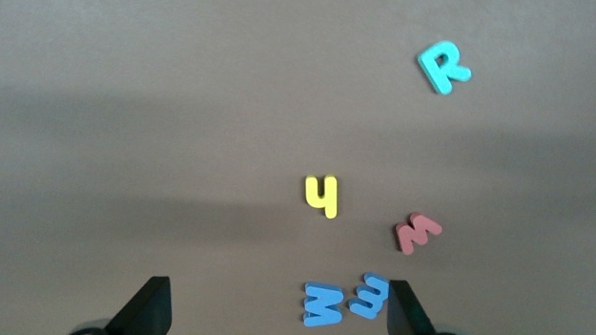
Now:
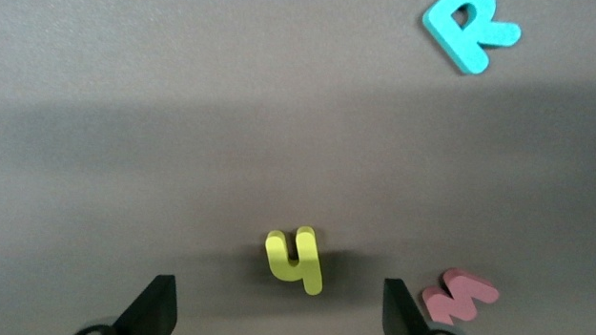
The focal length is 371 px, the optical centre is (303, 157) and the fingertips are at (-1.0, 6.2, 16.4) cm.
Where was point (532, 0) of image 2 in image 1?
[480, 57]
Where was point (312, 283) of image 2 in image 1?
[330, 211]
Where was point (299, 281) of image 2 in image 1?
[322, 208]
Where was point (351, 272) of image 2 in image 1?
[354, 207]
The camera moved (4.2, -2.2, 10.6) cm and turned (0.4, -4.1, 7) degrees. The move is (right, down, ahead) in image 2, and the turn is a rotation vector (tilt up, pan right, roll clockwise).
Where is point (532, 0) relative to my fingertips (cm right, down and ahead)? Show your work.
Match in image 1: (480, 57)
Lens distortion: small
Corrected for the turn = (480, 57) rotated by (-0.4, 4.1, -7) degrees = (499, 33)
Disparity in x = 499 - 532 = -33 px
Pixels from centre = 499 - 303 = 196 px
Depth = (focal length * move right - pixels from centre * move ahead) / disparity = (371 * 4.2 - 196 * 10.6) / (-33) = (1558.2 - 2077.6) / (-33) = -519.4 / (-33) = 15.7 cm
Right of the camera ≈ 9.8 cm
Down from the camera ≈ -6.8 cm
From the fingertips = (right, down, depth) - fingertips = (9.8, -6.8, 15.7) - (-1.0, 6.2, 16.4) = (10.8, -13.0, -0.7) cm
Between the fingers? no
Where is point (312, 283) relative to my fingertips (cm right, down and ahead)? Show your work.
Match in image 1: (330, 211)
Lens distortion: small
Corrected for the turn = (330, 211) rotated by (-0.4, 4.1, -7) degrees = (363, 209)
Disparity in y = 209 - 283 = -74 px
Pixels from centre = 209 - 157 = 52 px
Depth = (focal length * move down - pixels from centre * move ahead) / disparity = (371 * (-2.2) - 52 * 10.6) / (-74) = (-816.2 - 551.2) / (-74) = -1367.4 / (-74) = 18.5 cm
Right of the camera = (x - centre x) * depth / focal length = (312 - 303) * 18.5 / 371 = 0.4 cm
Down from the camera = (y - centre y) * depth / focal length = (283 - 157) * 18.5 / 371 = 6.3 cm
From the fingertips = (right, down, depth) - fingertips = (0.4, 6.3, 18.5) - (-1.0, 6.2, 16.4) = (1.4, 0.1, 2.1) cm
Between the fingers? no
